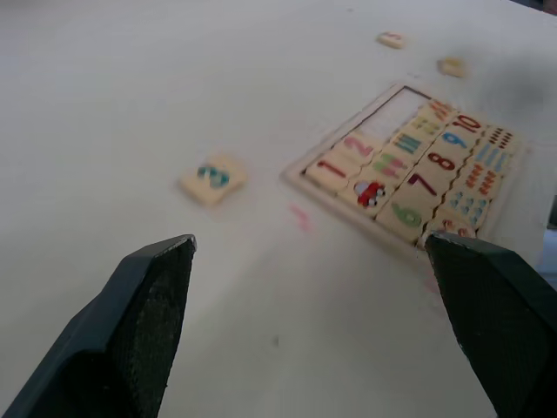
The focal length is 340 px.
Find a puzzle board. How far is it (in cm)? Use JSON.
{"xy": [414, 167], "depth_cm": 25.0}
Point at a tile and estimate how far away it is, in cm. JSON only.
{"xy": [332, 170], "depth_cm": 23.5}
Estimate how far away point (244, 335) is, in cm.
15.4
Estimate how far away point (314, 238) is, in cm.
19.7
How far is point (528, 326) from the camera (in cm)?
6.1
